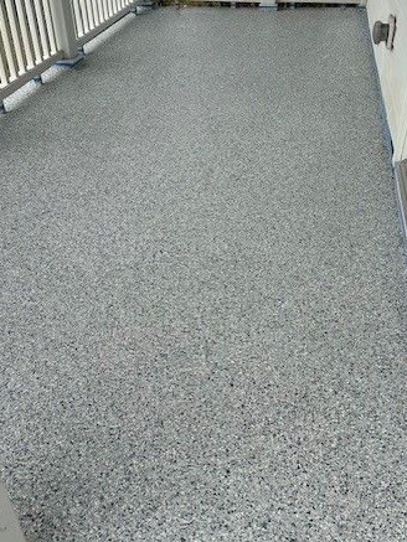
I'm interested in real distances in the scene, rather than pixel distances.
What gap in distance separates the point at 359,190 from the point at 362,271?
65 cm

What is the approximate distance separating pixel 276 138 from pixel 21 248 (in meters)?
1.52

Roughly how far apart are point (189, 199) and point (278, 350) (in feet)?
3.37

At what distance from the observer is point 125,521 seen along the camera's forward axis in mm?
1204

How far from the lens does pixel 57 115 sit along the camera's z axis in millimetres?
3290

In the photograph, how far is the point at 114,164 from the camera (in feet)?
9.04

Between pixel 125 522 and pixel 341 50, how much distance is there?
4.07 m

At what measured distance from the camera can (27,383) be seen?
1.56 meters

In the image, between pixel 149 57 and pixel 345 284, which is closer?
pixel 345 284

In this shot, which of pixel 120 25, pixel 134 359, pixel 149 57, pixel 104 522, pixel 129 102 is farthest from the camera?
pixel 120 25

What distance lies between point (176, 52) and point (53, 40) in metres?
0.97

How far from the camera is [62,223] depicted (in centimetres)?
229

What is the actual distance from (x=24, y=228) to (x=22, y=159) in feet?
2.27

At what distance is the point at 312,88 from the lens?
358 cm

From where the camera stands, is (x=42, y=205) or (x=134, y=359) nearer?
(x=134, y=359)

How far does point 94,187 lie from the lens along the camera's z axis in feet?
8.37

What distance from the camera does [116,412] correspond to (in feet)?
4.80

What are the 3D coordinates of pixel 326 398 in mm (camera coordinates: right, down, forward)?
(336, 347, 1458)

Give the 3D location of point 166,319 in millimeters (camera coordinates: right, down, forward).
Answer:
(-117, 156, 1763)

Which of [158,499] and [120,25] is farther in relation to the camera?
[120,25]

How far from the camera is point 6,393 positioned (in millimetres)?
1531

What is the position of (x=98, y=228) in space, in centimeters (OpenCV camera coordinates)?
(-43, -17, 225)

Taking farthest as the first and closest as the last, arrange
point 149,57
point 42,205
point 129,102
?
point 149,57 > point 129,102 > point 42,205
